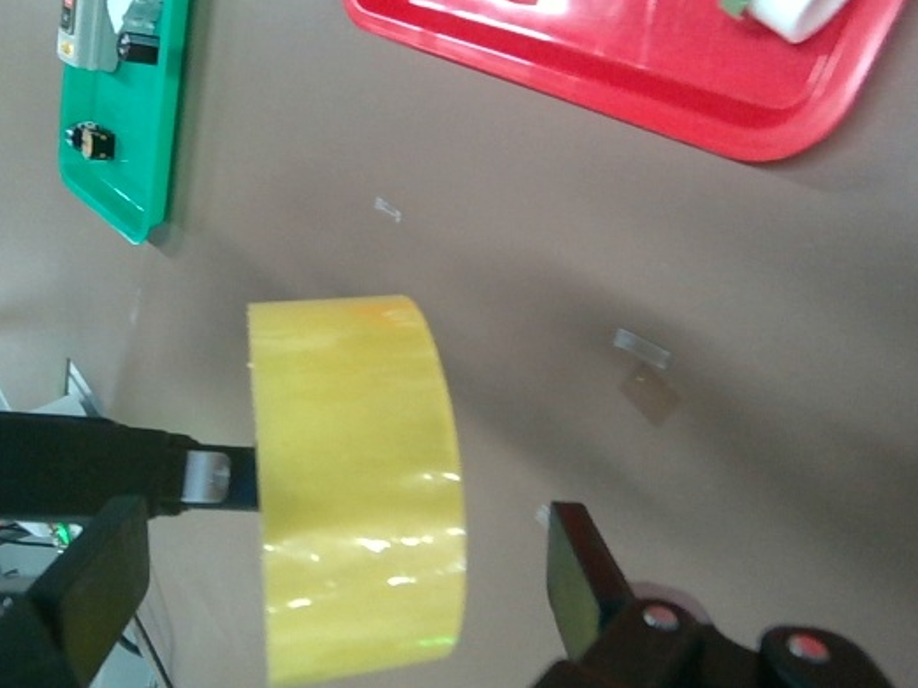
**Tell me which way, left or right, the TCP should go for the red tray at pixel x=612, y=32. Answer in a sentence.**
For the red tray, it's right.

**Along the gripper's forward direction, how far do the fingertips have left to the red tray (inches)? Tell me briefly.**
Something like 8.6 inches.

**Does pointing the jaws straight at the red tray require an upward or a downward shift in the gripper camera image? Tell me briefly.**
Direction: up.

